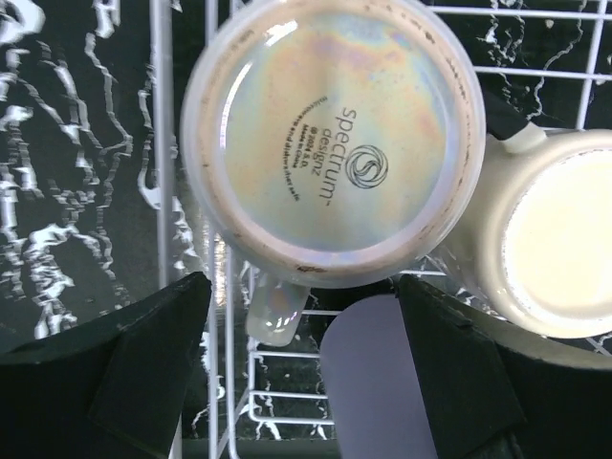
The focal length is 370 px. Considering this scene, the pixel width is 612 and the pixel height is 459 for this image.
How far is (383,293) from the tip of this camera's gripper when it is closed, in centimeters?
11.9

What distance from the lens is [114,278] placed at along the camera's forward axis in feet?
0.820

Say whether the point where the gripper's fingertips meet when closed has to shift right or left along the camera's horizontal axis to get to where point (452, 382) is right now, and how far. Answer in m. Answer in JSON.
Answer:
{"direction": "right", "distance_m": 0.040}

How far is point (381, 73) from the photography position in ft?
0.322

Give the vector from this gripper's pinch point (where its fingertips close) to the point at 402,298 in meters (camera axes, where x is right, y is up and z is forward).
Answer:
(0.039, -0.007, -0.002)

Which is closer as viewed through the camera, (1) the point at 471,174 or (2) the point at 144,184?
(1) the point at 471,174

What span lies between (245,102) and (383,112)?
3.7 centimetres

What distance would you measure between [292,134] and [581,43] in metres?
0.236

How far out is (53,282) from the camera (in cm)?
25.0

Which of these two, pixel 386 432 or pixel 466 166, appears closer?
pixel 466 166

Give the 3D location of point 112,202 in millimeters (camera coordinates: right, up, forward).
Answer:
(-127, 20, 241)

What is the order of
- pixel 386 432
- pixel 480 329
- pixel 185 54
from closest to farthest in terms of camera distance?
pixel 480 329 → pixel 386 432 → pixel 185 54

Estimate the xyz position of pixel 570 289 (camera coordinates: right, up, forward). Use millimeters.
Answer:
(101, -22, 141)

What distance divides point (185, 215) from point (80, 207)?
6.8 cm

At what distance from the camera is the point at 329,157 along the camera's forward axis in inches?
4.09

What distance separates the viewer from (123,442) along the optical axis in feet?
0.274

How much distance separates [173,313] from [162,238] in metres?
0.146

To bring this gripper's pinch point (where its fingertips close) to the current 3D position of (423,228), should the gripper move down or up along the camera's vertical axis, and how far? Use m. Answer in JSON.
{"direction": "up", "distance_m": 0.021}

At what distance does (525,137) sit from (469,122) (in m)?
0.055

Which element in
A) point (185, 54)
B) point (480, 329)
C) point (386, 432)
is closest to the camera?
point (480, 329)

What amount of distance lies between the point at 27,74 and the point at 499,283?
0.285 metres

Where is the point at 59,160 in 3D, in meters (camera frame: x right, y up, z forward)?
(-0.159, 0.047, 0.236)

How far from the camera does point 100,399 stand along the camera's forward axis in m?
0.073

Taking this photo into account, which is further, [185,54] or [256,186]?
[185,54]

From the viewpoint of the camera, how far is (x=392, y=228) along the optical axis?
0.107 meters

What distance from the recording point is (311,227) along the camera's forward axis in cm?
10.7

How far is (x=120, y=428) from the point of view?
8.2cm
